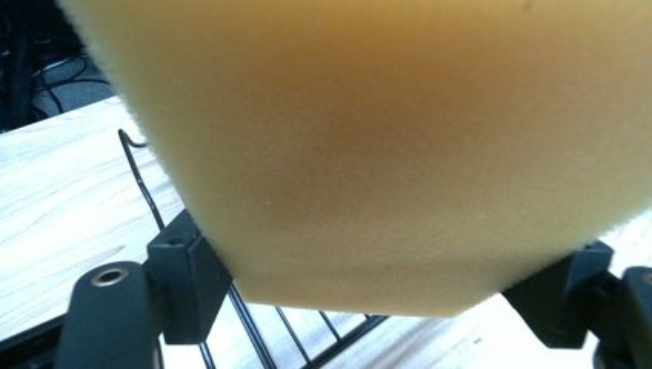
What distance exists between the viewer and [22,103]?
1175 mm

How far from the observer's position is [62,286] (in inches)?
8.50

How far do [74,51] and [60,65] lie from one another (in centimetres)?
10.1

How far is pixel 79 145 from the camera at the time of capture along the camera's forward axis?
0.292 metres

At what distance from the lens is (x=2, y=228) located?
24.2 cm

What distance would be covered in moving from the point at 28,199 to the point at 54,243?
55 millimetres

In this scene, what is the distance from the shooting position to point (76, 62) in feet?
5.066

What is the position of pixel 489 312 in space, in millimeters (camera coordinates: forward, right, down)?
(202, 99, 78)

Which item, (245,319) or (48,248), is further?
(48,248)

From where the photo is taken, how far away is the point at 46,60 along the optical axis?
1.519 m

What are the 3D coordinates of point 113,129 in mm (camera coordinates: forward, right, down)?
(302, -195, -50)

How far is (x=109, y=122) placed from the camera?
0.309 m

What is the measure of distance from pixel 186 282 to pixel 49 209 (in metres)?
0.257

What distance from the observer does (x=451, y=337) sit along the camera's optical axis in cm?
19.4

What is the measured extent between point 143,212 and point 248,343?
0.128m

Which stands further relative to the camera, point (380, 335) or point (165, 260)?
point (380, 335)

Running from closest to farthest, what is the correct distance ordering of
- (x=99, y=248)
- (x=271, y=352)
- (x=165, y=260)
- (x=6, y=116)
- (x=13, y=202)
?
(x=165, y=260), (x=271, y=352), (x=99, y=248), (x=13, y=202), (x=6, y=116)
